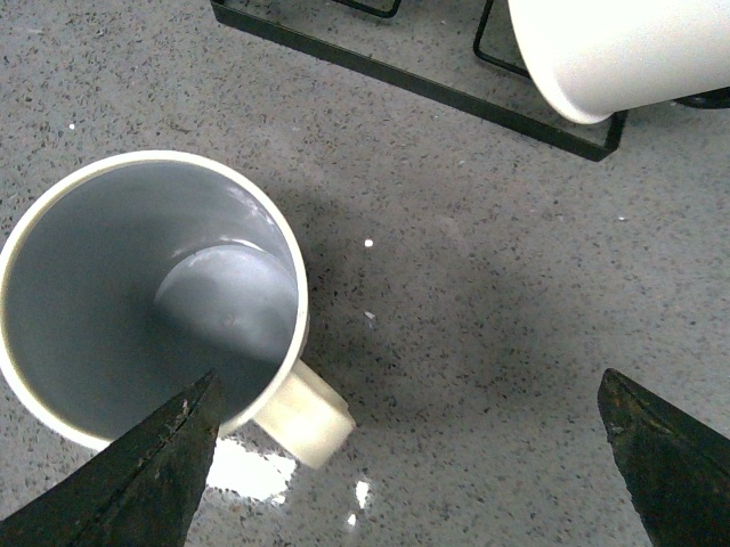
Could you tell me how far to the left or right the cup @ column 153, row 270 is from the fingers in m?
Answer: Left by 0.100 m.
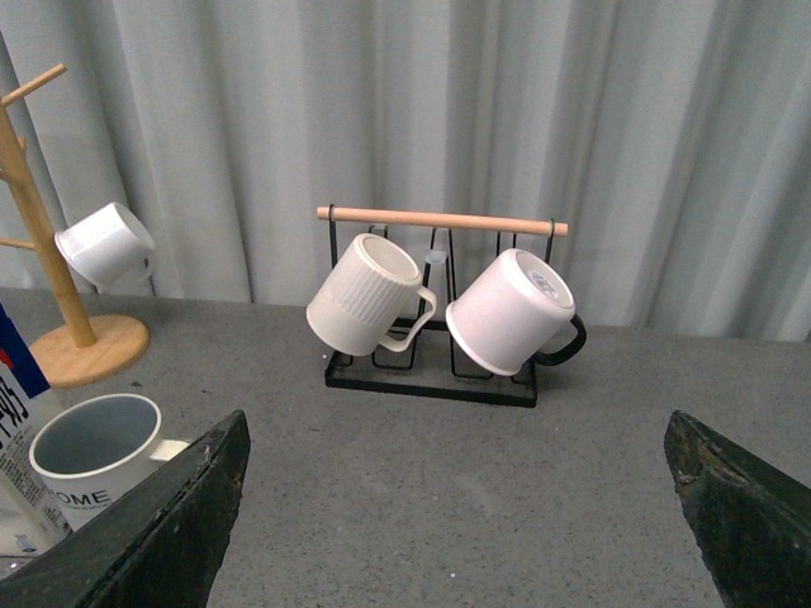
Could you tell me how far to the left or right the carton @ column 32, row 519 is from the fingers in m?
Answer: Left by 0.271 m.
